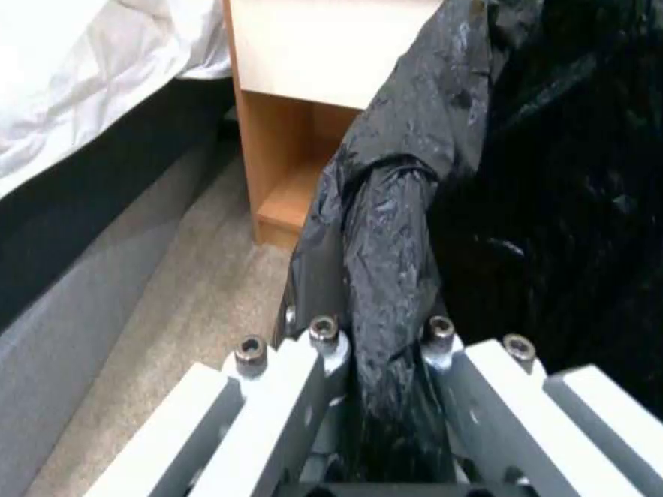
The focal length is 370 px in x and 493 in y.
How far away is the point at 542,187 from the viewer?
0.640 ft

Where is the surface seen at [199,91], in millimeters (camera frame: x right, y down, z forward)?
(-252, -225, 684)

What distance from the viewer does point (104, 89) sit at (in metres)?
0.434

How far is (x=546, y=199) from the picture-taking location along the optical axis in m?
0.198

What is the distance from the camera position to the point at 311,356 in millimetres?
89

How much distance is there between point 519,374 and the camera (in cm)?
7.9

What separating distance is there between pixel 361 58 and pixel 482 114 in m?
0.429

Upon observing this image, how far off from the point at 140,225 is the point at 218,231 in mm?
192

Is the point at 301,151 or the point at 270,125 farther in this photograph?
the point at 301,151

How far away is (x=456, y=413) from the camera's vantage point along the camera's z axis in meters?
0.093

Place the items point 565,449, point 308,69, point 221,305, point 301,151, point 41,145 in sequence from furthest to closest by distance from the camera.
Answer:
1. point 301,151
2. point 221,305
3. point 308,69
4. point 41,145
5. point 565,449

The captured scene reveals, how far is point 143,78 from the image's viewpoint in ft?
1.568

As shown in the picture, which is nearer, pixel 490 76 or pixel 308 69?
pixel 490 76

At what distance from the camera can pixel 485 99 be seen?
0.434ft

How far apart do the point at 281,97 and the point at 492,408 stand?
761mm

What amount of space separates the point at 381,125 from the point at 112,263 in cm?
62.3

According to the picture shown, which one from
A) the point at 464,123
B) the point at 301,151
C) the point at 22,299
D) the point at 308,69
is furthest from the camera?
the point at 301,151

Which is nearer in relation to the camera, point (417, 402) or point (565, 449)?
point (565, 449)

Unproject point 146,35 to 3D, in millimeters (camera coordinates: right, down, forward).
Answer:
(-237, -204, 455)

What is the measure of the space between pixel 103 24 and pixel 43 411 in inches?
15.89

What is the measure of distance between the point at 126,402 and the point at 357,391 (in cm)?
61.5

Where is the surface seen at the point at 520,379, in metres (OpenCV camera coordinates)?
(0.040, 0.021, 0.077)

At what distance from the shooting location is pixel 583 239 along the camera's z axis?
0.199 m
